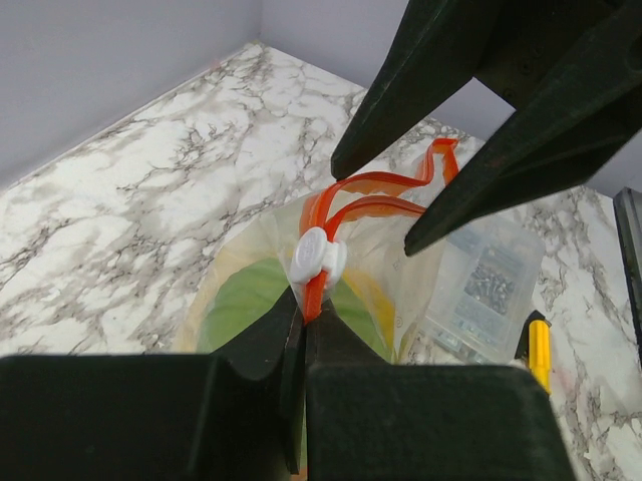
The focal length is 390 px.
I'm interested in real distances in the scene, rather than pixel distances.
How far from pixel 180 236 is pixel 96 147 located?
0.572ft

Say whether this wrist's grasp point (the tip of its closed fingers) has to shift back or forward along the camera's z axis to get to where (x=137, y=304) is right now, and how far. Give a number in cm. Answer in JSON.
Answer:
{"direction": "forward", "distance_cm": 20.9}

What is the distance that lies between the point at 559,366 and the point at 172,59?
642 millimetres

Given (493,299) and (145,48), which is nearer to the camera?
(493,299)

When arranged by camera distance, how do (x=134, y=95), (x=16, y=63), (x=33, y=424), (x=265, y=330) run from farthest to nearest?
(x=134, y=95) → (x=16, y=63) → (x=265, y=330) → (x=33, y=424)

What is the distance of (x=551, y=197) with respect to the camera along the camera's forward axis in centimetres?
63.4

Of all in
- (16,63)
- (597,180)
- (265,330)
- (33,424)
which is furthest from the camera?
(597,180)

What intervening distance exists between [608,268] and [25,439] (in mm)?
676

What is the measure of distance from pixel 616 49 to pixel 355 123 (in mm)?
73

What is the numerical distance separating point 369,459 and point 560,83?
109 millimetres

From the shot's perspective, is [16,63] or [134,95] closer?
[16,63]

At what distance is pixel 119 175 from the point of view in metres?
0.452

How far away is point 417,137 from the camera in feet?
2.161

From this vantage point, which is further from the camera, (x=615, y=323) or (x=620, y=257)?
(x=620, y=257)

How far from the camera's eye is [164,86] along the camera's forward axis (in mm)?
577

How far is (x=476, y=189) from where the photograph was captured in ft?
0.383

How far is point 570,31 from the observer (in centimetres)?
12.5

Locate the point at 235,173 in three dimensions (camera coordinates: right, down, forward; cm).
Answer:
(-11.3, -9.1, 50.0)

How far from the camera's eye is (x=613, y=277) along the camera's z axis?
1.778ft

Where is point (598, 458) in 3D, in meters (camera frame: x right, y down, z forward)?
(0.257, 0.200, 0.364)

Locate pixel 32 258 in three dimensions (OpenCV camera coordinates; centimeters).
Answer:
(-27.2, 1.2, 36.2)

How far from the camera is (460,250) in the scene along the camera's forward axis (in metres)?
0.489

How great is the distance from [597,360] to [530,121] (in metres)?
0.451

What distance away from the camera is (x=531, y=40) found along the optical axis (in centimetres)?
13.7

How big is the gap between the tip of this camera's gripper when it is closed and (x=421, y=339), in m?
0.288

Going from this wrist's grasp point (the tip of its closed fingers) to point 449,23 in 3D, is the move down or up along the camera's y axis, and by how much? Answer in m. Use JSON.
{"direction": "up", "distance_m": 0.088}

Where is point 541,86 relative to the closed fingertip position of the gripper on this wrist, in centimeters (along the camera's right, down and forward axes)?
(6.5, -6.1, -4.5)
